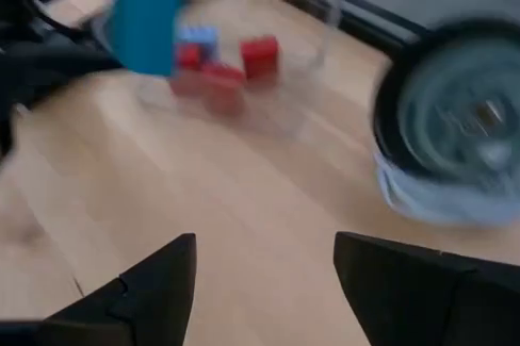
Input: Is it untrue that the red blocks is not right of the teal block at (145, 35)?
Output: yes
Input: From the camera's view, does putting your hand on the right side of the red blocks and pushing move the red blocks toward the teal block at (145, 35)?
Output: yes
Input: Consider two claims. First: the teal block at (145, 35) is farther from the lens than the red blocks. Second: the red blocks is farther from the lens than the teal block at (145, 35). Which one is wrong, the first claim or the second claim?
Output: the first claim
